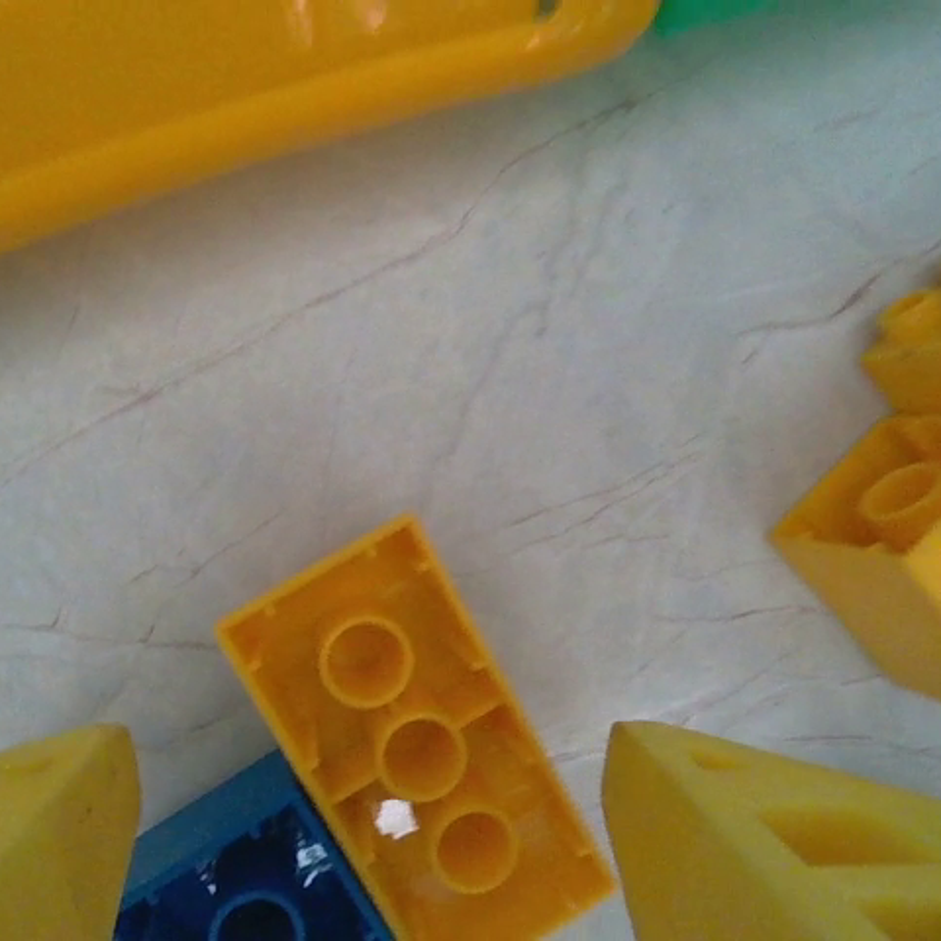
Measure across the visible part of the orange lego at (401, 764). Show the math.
True size ~ 3.0 cm
Opposite edges: (322, 810), (515, 701)
Apparent size = sqrt((515 - 322)**2 + (810 - 701)**2) = 222 px
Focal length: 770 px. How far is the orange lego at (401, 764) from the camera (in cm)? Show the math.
Depth = focal length * true size / apparent size = 770 * 3.0 / 222 = 10.4 cm
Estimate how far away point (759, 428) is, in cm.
13.6
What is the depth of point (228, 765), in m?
0.127
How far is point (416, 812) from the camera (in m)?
0.110
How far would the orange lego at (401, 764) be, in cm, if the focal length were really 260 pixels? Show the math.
Depth = focal length * true size / apparent size = 260 * 3.0 / 222 = 3.5 cm
